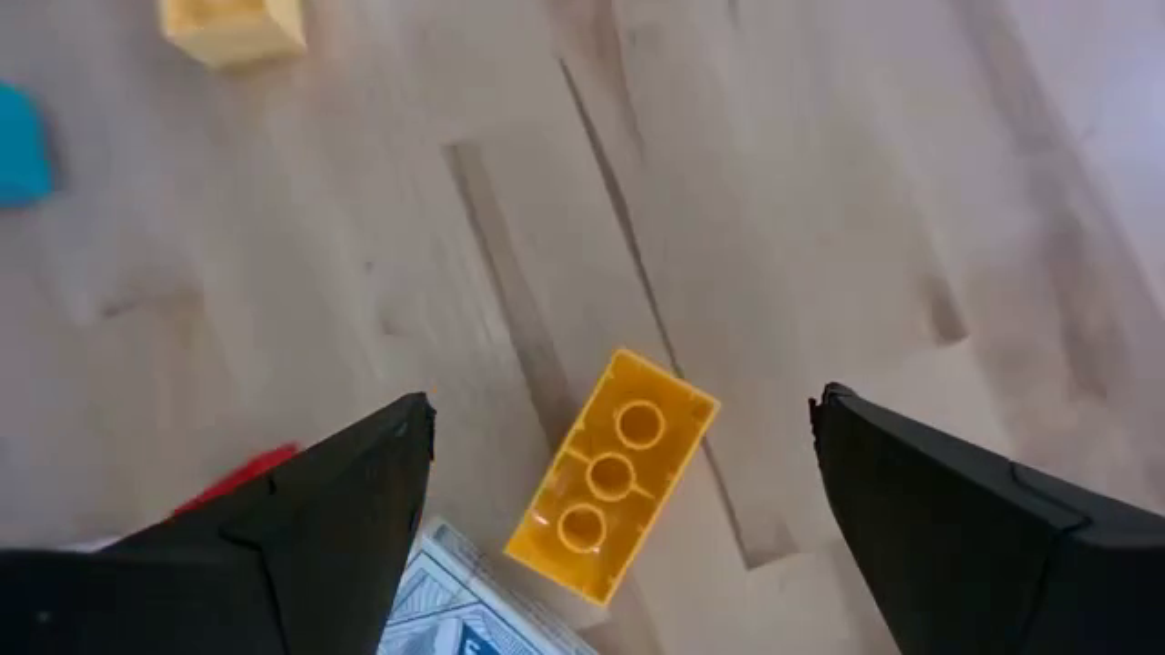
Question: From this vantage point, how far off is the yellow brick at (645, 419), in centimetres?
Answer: about 16.0 cm

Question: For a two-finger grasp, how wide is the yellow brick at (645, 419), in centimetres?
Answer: about 3.1 cm

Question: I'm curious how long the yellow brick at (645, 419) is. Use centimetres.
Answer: about 6.3 cm

